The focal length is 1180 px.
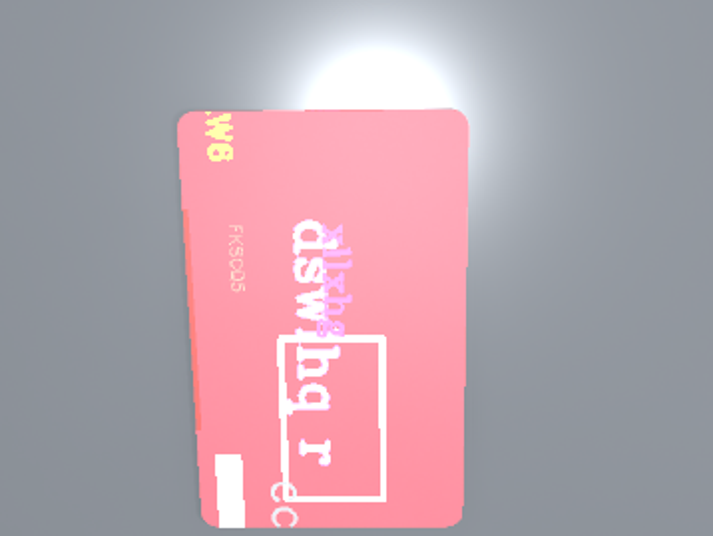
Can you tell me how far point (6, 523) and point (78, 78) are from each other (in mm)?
95

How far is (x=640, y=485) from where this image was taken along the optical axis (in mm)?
239

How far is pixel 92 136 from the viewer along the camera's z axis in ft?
0.729

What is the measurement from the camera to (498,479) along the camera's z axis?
240 mm

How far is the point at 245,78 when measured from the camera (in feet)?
0.717

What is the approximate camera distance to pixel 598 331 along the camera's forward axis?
0.756ft

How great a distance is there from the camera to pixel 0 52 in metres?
0.219

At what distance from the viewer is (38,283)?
0.231m

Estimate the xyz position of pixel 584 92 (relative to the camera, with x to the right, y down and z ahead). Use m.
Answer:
(0.042, -0.032, 0.218)

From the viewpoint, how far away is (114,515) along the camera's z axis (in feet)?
0.802

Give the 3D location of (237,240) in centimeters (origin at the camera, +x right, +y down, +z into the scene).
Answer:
(-2.3, -0.5, 22.6)
